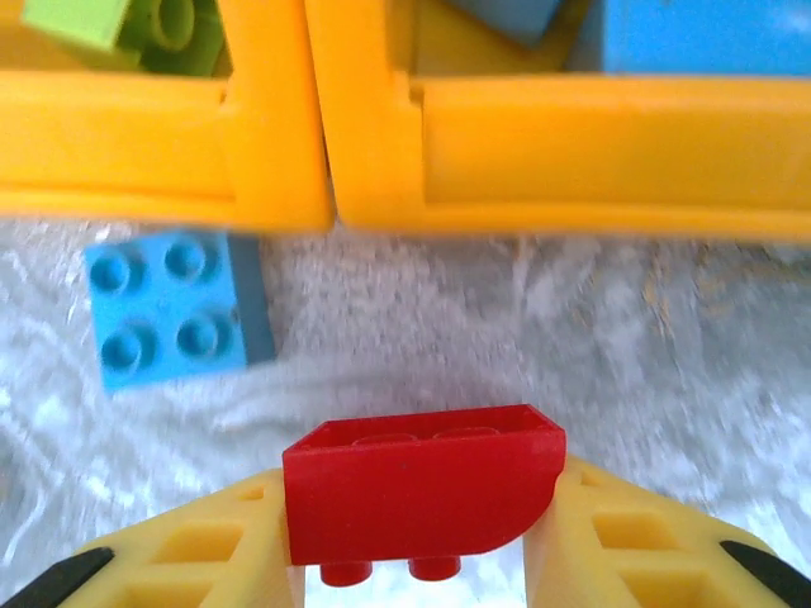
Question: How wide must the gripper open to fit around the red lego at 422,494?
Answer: 1.7 inches.

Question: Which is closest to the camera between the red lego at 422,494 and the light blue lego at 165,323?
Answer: The red lego.

